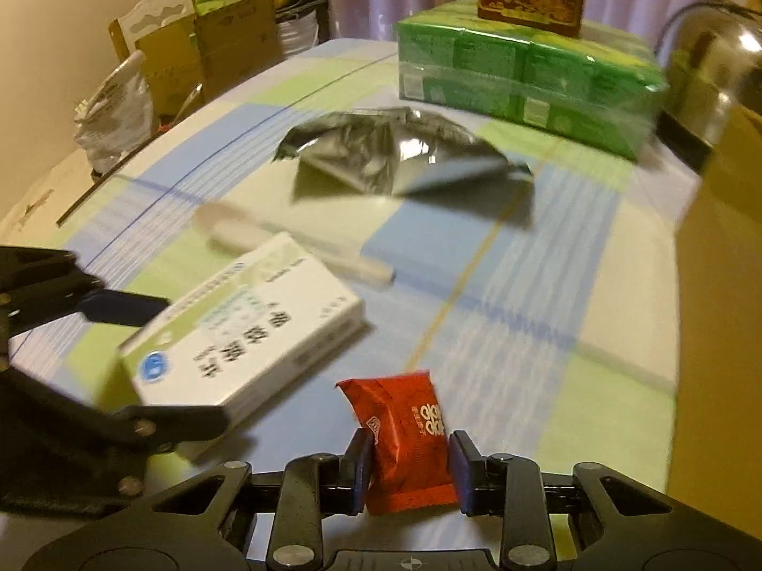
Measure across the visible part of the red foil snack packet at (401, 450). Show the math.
True size ≈ 5.0 cm
Opposite edges: (383, 376), (416, 509)
Size in pixels = √((416 - 383)² + (509 - 376)²) = 137 px
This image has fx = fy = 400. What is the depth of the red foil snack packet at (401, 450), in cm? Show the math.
Distance = focal length · true size / size in pixels = 400 · 5.0 / 137 = 14.6 cm
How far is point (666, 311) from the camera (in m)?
0.23
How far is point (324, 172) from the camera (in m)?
0.31
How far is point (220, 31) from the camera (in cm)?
76.0
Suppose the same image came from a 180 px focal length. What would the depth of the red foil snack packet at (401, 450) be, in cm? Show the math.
Distance = focal length · true size / size in pixels = 180 · 5.0 / 137 = 6.6 cm
